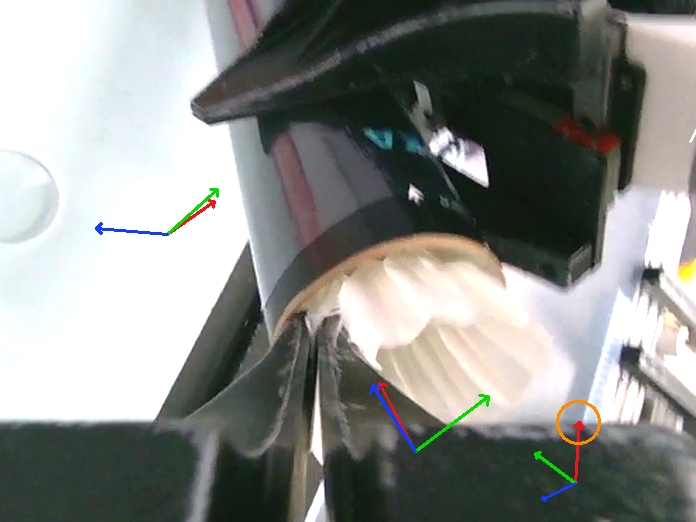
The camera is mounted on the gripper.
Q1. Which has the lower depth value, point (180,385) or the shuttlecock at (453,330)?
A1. shuttlecock at (453,330)

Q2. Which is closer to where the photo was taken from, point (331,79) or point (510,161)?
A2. point (331,79)

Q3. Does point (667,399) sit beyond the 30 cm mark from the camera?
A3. yes

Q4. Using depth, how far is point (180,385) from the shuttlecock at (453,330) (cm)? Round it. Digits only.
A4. 32

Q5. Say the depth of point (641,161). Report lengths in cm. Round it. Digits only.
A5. 17

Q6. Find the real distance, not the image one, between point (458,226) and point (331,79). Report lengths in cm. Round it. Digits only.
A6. 6

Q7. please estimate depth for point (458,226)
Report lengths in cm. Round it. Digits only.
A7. 14

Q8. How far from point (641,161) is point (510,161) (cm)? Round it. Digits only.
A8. 4

